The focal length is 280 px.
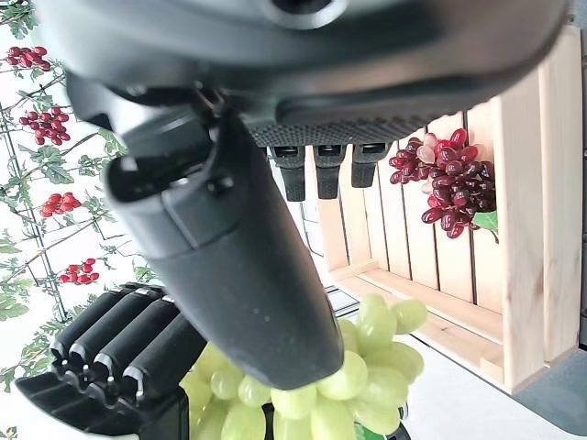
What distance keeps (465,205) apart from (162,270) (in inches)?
14.97

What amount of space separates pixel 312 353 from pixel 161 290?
9.7 centimetres

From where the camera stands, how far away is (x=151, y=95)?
0.05m

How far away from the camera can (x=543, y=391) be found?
0.38 m

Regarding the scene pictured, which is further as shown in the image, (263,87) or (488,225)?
(488,225)

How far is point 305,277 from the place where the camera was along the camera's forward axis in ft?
0.26

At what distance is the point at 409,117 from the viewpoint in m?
0.07

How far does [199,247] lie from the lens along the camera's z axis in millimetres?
61

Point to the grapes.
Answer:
[367,367]

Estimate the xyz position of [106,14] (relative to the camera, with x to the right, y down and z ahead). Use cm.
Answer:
(-2.6, -3.0, 3.9)

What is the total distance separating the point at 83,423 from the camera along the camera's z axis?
0.413ft

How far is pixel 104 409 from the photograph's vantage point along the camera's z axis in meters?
0.13

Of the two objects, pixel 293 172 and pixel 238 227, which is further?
pixel 293 172

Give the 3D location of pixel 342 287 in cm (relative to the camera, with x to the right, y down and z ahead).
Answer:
(10.3, 12.2, 56.2)

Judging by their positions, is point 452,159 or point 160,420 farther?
point 452,159

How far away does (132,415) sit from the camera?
126 mm

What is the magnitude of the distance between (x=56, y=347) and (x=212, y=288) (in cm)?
12.8

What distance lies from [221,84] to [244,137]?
12mm
